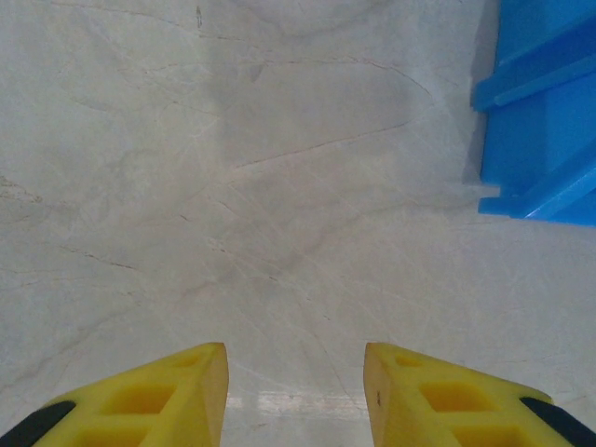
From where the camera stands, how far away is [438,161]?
8.34 inches

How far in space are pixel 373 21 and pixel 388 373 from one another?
19.5cm

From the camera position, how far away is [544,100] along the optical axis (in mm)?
166

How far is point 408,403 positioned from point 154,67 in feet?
0.647

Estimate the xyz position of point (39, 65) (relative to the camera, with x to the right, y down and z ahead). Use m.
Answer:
(-0.131, -0.082, 0.187)

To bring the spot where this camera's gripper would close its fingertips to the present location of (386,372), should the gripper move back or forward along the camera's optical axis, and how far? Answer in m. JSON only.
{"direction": "back", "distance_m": 0.019}

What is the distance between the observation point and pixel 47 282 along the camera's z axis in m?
0.196

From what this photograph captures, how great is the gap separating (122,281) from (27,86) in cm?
11.3

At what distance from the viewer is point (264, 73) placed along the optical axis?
199mm

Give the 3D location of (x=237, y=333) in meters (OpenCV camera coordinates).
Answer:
(-0.032, 0.062, 0.208)

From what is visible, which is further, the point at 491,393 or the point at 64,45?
the point at 64,45

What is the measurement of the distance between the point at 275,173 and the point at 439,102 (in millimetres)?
103

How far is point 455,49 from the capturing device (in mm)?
208

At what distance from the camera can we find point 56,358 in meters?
0.199

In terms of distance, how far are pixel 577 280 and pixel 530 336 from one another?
0.046 m

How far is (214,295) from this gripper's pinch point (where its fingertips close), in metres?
0.121

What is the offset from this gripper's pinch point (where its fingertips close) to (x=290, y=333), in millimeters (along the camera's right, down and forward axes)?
(-2, 28, 118)

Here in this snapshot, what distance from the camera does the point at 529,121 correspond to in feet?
0.576

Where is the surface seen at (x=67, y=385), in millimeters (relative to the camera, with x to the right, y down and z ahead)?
(-125, 89, 201)

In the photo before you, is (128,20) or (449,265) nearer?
(128,20)

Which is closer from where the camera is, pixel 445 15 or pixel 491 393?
pixel 491 393

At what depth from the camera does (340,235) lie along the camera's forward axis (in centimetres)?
21.0

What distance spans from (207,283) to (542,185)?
0.557 ft

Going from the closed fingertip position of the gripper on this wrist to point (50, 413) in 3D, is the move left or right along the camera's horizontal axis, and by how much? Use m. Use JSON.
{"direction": "left", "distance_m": 0.041}

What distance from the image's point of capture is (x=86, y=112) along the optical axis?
191 millimetres
